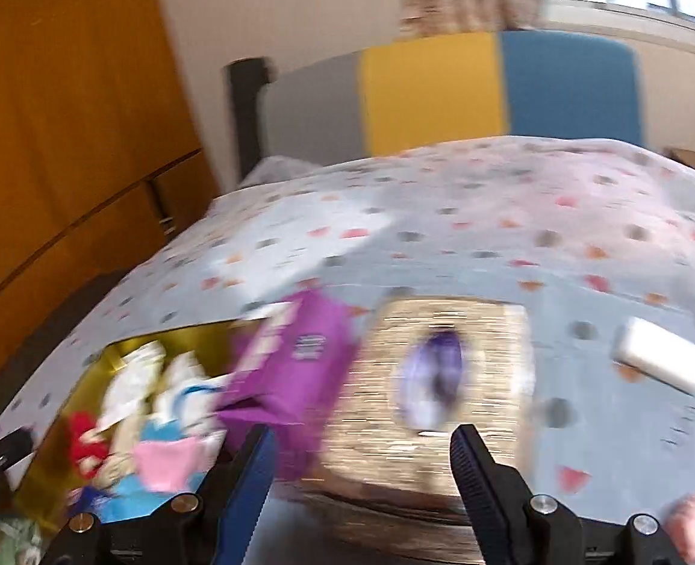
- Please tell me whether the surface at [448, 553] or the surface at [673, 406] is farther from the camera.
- It would be the surface at [673, 406].
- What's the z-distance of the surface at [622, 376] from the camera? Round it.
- Its depth is about 28 cm.
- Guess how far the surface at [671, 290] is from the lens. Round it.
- 33 cm, roughly.
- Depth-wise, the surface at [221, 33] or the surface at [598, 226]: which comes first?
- It's the surface at [598, 226].
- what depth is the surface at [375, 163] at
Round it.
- 97 cm or so.
